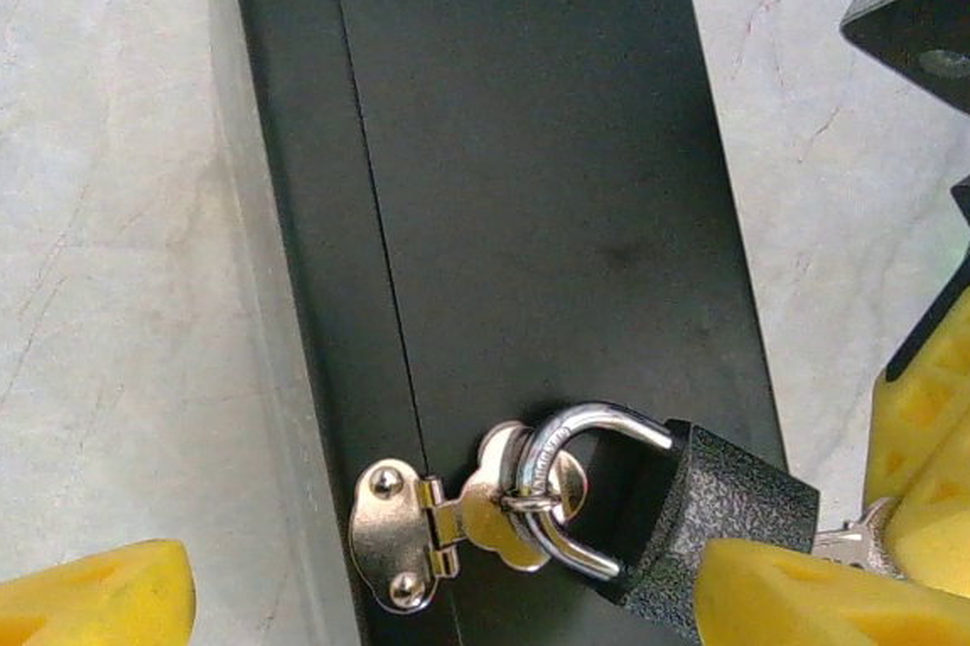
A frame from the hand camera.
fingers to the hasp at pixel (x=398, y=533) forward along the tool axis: 0.9 cm
